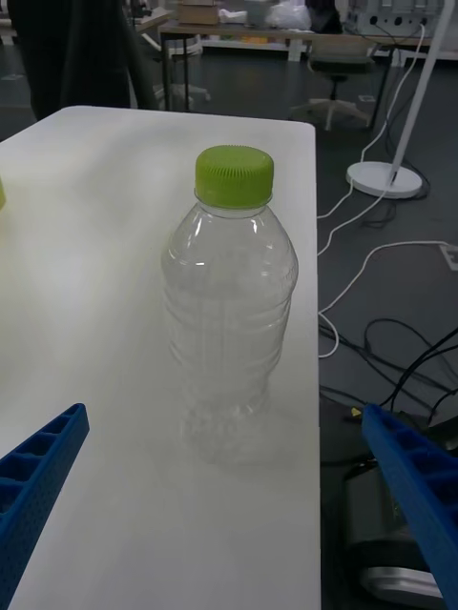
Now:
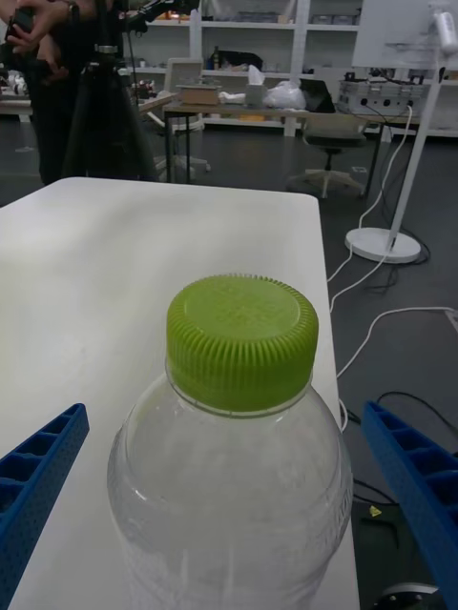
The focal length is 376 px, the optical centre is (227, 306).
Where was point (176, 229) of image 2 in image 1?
[179, 155]
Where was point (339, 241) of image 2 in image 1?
[340, 176]
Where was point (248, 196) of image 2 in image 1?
[247, 124]
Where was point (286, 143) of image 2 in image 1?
[290, 69]
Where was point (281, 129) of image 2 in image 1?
[286, 52]
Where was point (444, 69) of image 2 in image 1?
out of view
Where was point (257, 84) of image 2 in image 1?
[260, 1]
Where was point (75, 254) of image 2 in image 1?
[89, 178]
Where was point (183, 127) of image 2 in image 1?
[180, 51]
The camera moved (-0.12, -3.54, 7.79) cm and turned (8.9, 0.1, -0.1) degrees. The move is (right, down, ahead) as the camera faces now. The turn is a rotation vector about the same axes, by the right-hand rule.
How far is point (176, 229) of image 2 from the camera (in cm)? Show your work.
In image 1: (179, 155)
Lens distortion: small
Without the rotation = (179, 155) rotated by (-8.9, -0.1, 0.1) degrees = (181, 219)
Parallax in y = 219 − 229 = -10 px
Pixels from centre = 219 − 306 = -87 px
Depth = (focal length × move down − pixels from centre × move ahead) ÷ parallax = (376 × (-3.54) − (-87) × 7.79) ÷ (-10) = (-1331.04 − (-677.73)) ÷ (-10) = -653.31 ÷ (-10) = 65.3 cm
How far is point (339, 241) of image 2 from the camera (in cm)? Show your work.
In image 1: (340, 176)
Lens distortion: small
Without the rotation = (340, 176) rotated by (-8.9, -0.1, 0.1) degrees = (335, 239)
Parallax in x = 335 − 339 = -4 px, too small to triangulate
Estimated depth ≈ 245.9 cm
